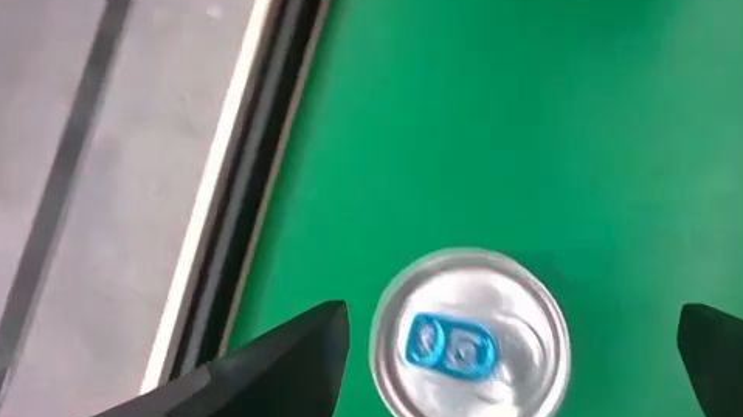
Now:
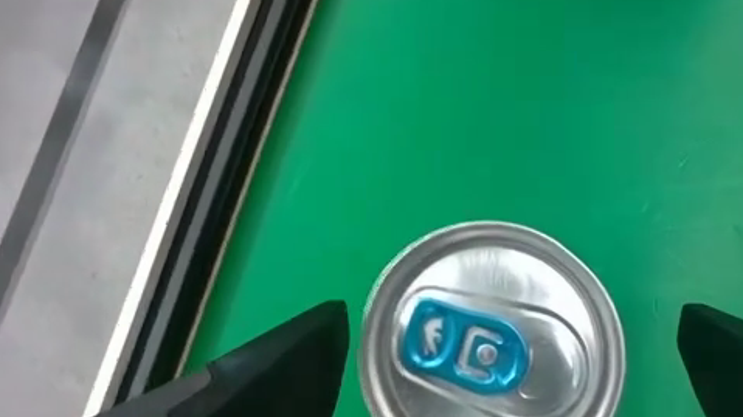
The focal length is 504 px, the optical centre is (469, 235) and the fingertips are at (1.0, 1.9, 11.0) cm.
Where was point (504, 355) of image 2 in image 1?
[481, 351]
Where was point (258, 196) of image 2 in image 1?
[275, 214]
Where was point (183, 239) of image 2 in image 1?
[212, 259]
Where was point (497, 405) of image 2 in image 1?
[477, 387]
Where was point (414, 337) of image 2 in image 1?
[414, 340]
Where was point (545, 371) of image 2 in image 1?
[513, 361]
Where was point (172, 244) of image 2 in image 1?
[203, 264]
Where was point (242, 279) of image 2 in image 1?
[265, 289]
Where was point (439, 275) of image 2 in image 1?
[431, 293]
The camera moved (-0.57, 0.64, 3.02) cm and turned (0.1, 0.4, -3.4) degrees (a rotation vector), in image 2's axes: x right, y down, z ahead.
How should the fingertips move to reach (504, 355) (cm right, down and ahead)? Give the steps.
In image 1: (481, 351)
Lens distortion: small
Without the rotation = (481, 351) rotated by (-0.1, -0.4, 3.4) degrees = (471, 352)
Disparity in x = 471 - 504 = -33 px
Pixels from centre = 471 - 469 = 2 px
Depth = (focal length * move right - pixels from centre * move ahead) / disparity = (504 * (-0.57) - 2 * 3.02) / (-33) = (-287.28 - 6.04) / (-33) = -293.32 / (-33) = 8.9 cm
Right of the camera = (x - centre x) * depth / focal length = (504 - 469) * 8.9 / 504 = 0.6 cm
Down from the camera = (y - centre y) * depth / focal length = (355 - 235) * 8.9 / 504 = 2.1 cm
Offset = (right, down, depth) - fingertips = (0.6, 2.1, 8.9) - (1.0, 1.9, 11.0) = (-0.4, 0.2, -2.1) cm
Would closing now pinch that exact spot? yes
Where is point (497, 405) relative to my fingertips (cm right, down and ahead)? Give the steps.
In image 1: (477, 387)
Lens distortion: small
Without the rotation = (477, 387) rotated by (-0.1, -0.4, 3.4) degrees = (464, 388)
Disparity in x = 464 - 497 = -33 px
Pixels from centre = 464 - 469 = -5 px
Depth = (focal length * move right - pixels from centre * move ahead) / disparity = (504 * (-0.57) - (-5) * 3.02) / (-33) = (-287.28 - (-15.1)) / (-33) = -272.18 / (-33) = 8.2 cm
Right of the camera = (x - centre x) * depth / focal length = (497 - 469) * 8.2 / 504 = 0.5 cm
Down from the camera = (y - centre y) * depth / focal length = (405 - 235) * 8.2 / 504 = 2.8 cm
Offset = (right, down, depth) - fingertips = (0.5, 2.8, 8.2) - (1.0, 1.9, 11.0) = (-0.5, 0.9, -2.8) cm
Would closing now pinch that exact spot? maybe
